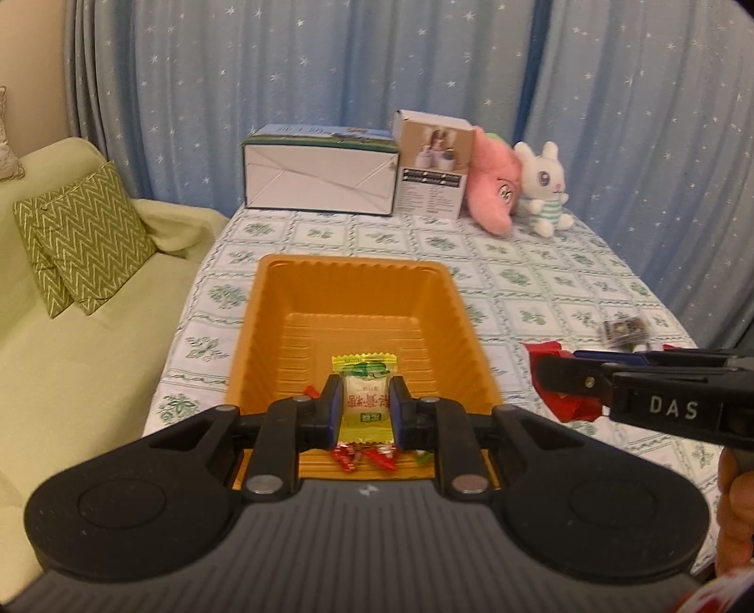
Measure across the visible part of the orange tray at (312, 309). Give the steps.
True size: about 21.4 cm
Edges: (240, 334), (475, 334)
Apparent size = 475 - 240 = 235 px
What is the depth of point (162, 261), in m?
1.013
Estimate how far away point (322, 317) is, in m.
0.412
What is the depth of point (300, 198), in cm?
60.5
